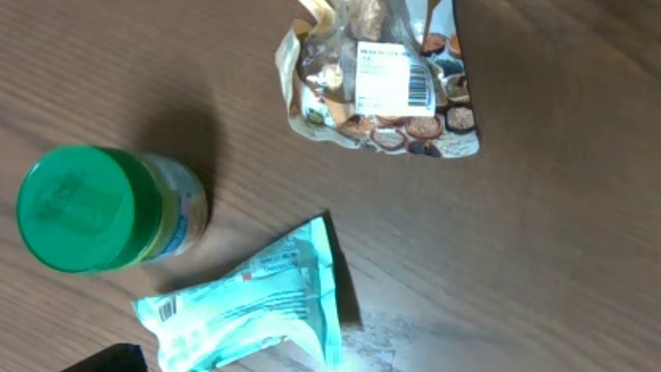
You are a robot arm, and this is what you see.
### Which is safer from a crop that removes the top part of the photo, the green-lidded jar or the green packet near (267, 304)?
the green packet

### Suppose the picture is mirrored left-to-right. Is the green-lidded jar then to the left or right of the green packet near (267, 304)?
right

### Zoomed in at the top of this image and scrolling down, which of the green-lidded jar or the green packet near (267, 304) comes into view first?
the green-lidded jar

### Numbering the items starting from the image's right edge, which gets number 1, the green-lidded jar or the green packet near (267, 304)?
the green packet

